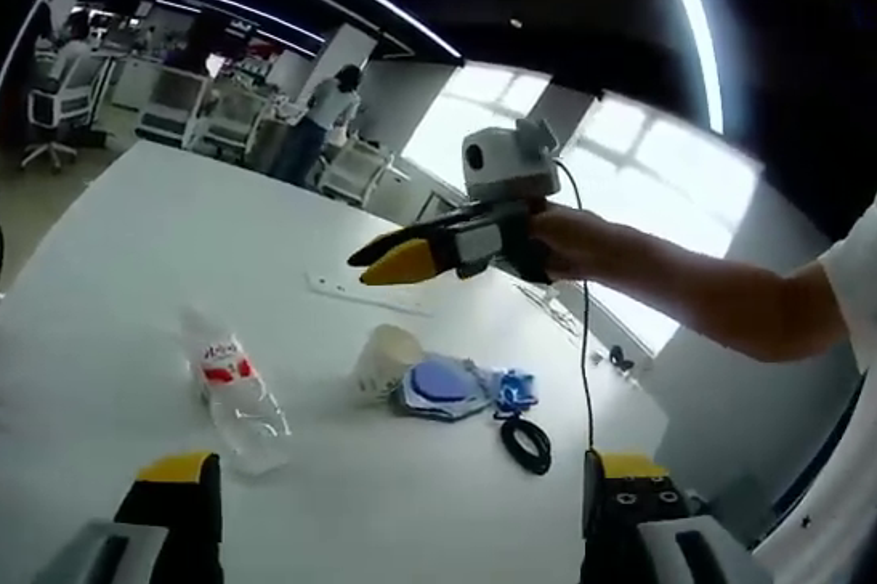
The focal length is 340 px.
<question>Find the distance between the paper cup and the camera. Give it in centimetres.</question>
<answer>Depth: 36.8cm.</answer>
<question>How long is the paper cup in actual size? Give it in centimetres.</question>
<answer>Estimated 9.4cm.</answer>
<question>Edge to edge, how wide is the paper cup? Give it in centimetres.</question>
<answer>Roughly 5.4cm.</answer>
